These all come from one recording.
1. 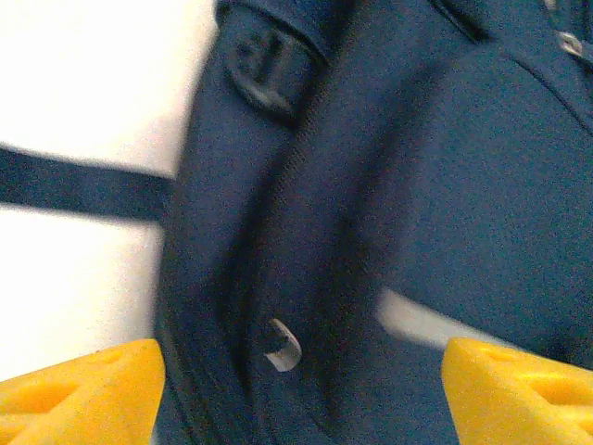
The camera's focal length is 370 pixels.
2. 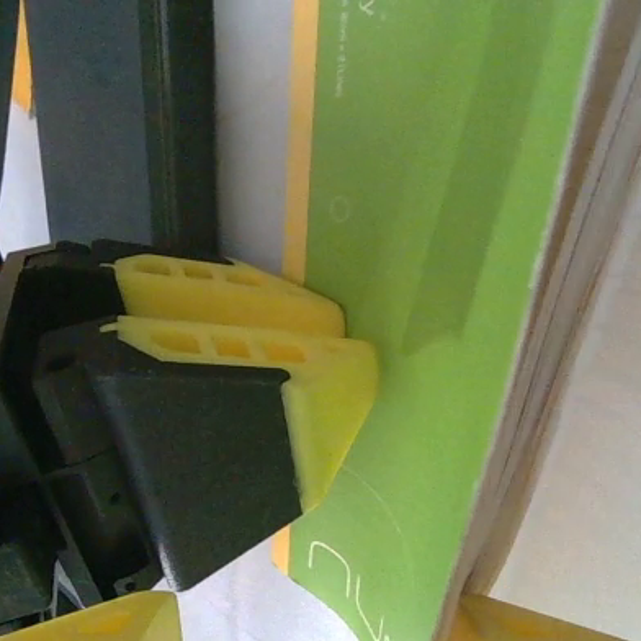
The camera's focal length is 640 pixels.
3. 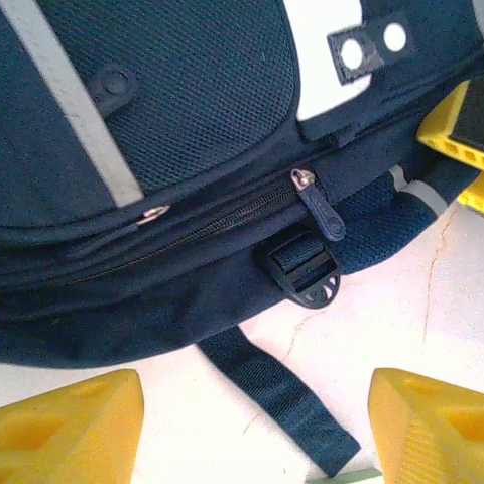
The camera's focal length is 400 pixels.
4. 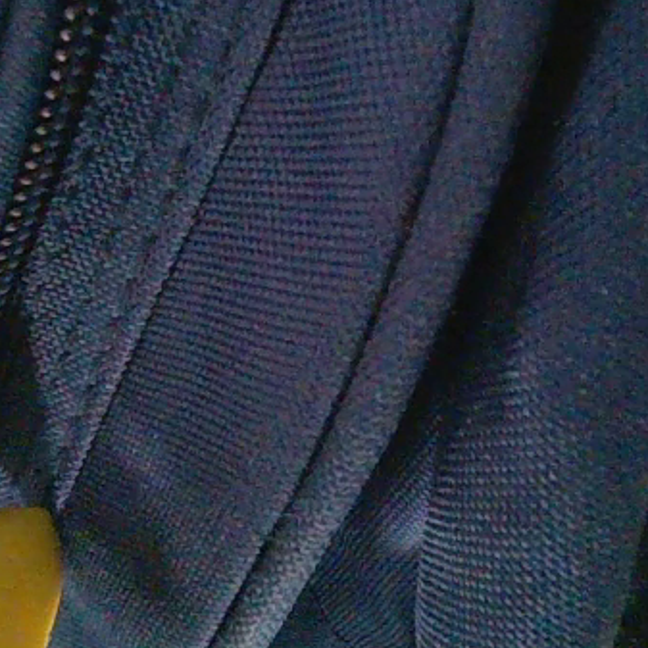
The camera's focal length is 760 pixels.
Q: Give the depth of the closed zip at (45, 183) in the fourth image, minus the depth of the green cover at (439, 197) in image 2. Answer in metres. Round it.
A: -0.06 m.
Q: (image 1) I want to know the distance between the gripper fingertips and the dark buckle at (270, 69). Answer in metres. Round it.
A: About 0.13 m.
